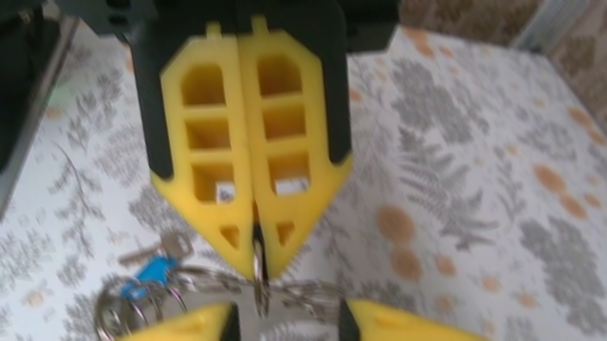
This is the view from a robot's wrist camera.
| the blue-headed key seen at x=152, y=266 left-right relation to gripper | left |
